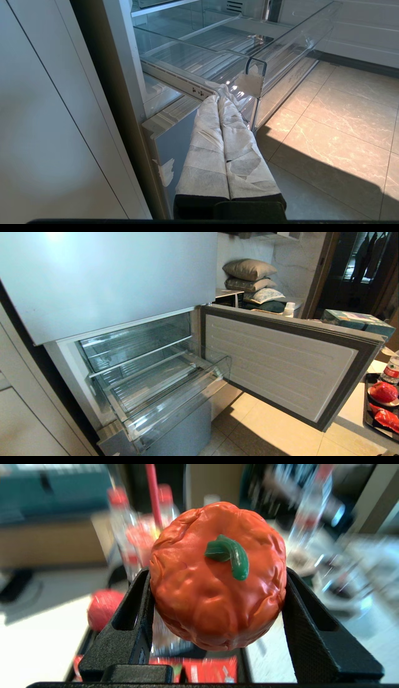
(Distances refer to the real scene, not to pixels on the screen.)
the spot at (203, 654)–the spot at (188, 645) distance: 32 millimeters.
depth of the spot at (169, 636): 356 millimeters.
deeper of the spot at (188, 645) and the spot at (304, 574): The spot at (304, 574).
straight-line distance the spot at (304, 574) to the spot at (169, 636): 340 millimeters.
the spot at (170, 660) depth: 340 millimeters.
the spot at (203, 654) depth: 355 millimeters.
